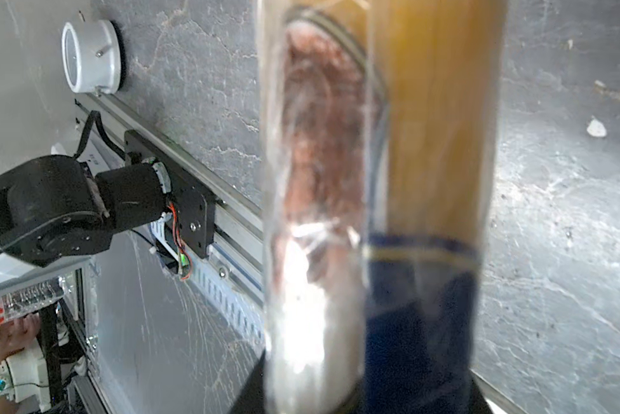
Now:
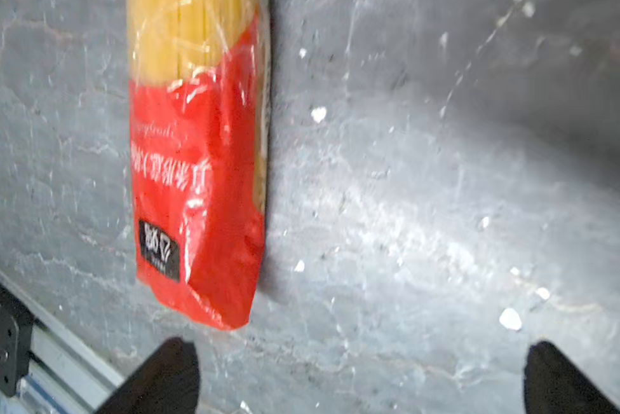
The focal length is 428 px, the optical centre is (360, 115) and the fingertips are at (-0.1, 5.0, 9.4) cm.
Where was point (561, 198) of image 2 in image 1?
out of view
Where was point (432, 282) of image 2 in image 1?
[524, 108]
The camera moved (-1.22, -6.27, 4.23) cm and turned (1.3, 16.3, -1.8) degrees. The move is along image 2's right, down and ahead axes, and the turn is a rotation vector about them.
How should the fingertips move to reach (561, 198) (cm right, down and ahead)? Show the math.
Match in image 1: out of view, so can't triangulate
Depth by eye ≈ 15.6 cm
Right of the camera = (x − centre x) × depth ÷ focal length = (561 − 360) × 15.6 ÷ 428 = 7.3 cm
Down from the camera = (y − centre y) × depth ÷ focal length = (198 − 115) × 15.6 ÷ 428 = 3.0 cm
Offset = (right, down, depth) − fingertips = (7.3, 3.0, 15.6) − (-0.1, 5.0, 9.4) = (7.4, -2.0, 6.2) cm
Would the fingertips close on that exact spot? no
